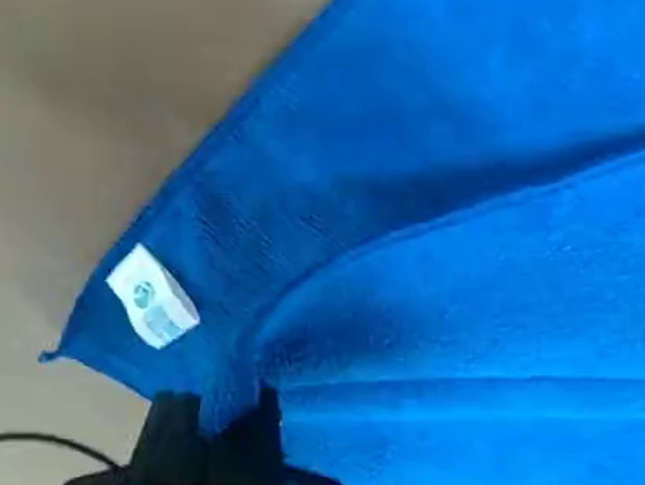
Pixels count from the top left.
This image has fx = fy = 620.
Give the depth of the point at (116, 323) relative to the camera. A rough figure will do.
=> about 22cm
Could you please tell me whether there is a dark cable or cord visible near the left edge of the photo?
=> Yes, there is.
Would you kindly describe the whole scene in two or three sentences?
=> A large piece of bright blue fabric, which looks like a towel or cloth, fills most of the view, with a small white label near one corner. Black gripper fingers at the bottom are pinching the fabric. The background is a plain beige surface, and a thin dark cord shows at the lower left.
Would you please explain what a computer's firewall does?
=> A firewall monitors network traffic and blocks connections that its rules do not allow.
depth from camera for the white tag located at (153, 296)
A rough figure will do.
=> about 21cm
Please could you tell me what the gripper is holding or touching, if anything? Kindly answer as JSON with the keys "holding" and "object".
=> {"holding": true, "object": "blue cloth"}
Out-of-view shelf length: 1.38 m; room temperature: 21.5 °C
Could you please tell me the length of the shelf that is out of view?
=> 1.38 m
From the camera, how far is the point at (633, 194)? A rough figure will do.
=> about 20cm
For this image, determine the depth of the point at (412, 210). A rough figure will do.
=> about 20cm
